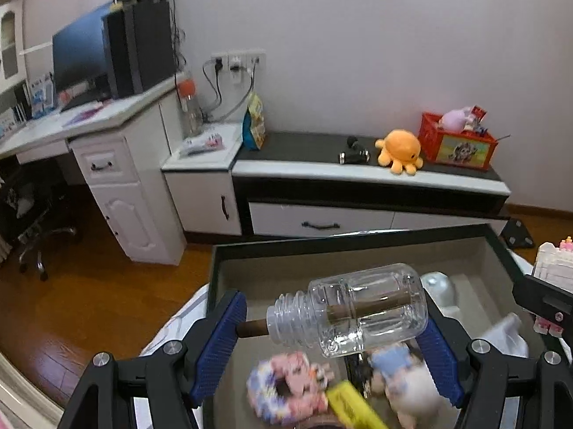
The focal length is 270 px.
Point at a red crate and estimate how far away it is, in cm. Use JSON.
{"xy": [458, 143], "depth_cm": 103.1}
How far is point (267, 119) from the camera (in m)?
1.189
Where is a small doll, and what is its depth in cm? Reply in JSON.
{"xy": [405, 380], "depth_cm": 15.8}
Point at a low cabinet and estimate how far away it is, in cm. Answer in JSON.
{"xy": [366, 179], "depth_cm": 96.8}
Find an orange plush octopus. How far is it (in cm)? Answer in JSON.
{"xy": [399, 150], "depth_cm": 98.3}
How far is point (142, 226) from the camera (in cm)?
92.7
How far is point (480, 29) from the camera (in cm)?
84.3
